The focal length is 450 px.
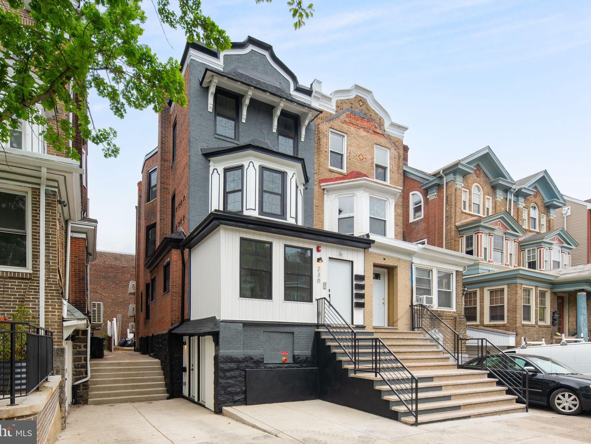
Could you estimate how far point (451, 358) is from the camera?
54.4 feet

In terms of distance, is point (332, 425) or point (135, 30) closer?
point (135, 30)

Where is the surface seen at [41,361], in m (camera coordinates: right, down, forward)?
(-4.31, 2.36, 7.60)

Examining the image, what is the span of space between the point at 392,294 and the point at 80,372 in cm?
1052

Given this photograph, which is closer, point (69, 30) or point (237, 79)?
point (69, 30)

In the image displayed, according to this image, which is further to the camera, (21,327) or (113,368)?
(113,368)

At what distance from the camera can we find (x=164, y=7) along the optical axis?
7903 millimetres

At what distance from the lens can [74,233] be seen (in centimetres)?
1508

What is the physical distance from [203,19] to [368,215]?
10630mm

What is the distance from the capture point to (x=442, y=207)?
24.8m

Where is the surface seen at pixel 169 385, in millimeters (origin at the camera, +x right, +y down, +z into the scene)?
(-3951, 5155, 14076)

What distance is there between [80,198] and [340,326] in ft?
25.2

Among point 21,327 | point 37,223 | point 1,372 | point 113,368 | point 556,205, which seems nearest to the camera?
point 1,372

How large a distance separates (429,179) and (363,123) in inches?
290

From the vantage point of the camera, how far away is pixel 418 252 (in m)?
16.7

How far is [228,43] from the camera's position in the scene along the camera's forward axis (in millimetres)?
8309

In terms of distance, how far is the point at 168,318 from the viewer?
48.9 feet

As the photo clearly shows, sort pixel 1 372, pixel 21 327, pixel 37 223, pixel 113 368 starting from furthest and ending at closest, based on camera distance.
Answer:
pixel 113 368 > pixel 37 223 > pixel 21 327 > pixel 1 372

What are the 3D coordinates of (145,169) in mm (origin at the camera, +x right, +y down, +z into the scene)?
(-8046, -2797, 24012)

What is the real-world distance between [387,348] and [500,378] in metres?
4.46

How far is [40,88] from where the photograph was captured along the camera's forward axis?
7.20 meters

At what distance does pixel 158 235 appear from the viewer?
63.5ft

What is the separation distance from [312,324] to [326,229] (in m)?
5.57
